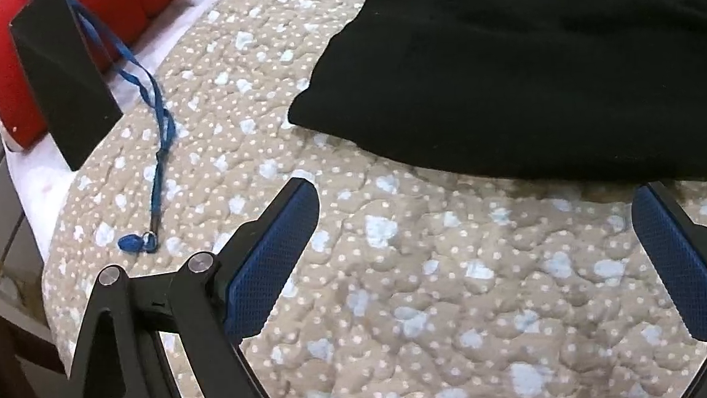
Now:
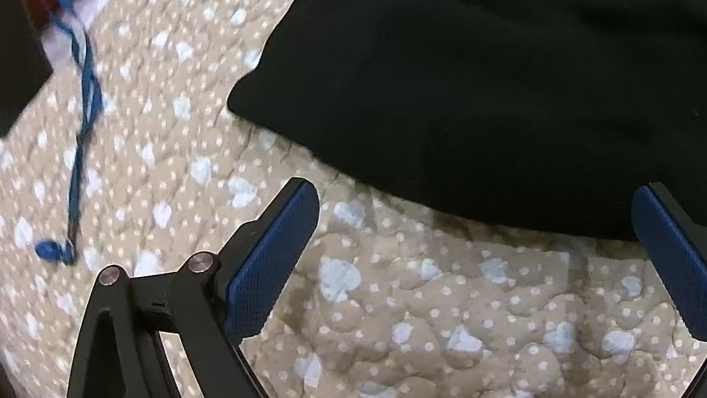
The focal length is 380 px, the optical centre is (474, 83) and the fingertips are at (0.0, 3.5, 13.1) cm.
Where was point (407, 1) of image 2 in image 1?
[422, 30]
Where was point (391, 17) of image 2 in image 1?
[405, 42]
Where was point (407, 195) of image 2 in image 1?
[430, 164]
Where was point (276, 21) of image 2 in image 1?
[318, 55]
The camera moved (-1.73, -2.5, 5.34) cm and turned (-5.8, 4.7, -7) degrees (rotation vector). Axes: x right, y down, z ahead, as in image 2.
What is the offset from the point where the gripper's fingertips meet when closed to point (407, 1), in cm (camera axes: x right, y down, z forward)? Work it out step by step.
Match in image 1: (422, 30)
Lens distortion: too large to triangulate
Estimated depth: about 18.6 cm
Right of the camera = (x - centre x) * depth / focal length = (407 - 474) * 18.6 / 380 = -3.3 cm
Down from the camera = (y - centre y) * depth / focal length = (1 - 83) * 18.6 / 380 = -4.0 cm
From the fingertips = (right, down, depth) - fingertips = (-3.3, -4.0, 18.6) - (0.0, 3.5, 13.1) = (-3.3, -7.5, 5.5) cm
Between the fingers? no
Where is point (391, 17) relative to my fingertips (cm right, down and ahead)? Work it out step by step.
Match in image 1: (405, 42)
Lens distortion: small
Corrected for the turn = (405, 42) rotated by (5.8, -4.7, 7) degrees = (379, -9)
Disparity in y = -9 - 17 = -26 px
Pixels from centre = -9 - 83 = -92 px
Depth = (focal length * move down - pixels from centre * move ahead) / disparity = (380 * (-2.5) - (-92) * 5.34) / (-26) = (-950 - (-491.28)) / (-26) = -458.72 / (-26) = 17.6 cm
Right of the camera = (x - centre x) * depth / focal length = (391 - 474) * 17.6 / 380 = -3.8 cm
Down from the camera = (y - centre y) * depth / focal length = (17 - 83) * 17.6 / 380 = -3.1 cm
From the fingertips = (right, down, depth) - fingertips = (-3.8, -3.1, 17.6) - (0.0, 3.5, 13.1) = (-3.8, -6.6, 4.5) cm
Between the fingers? no
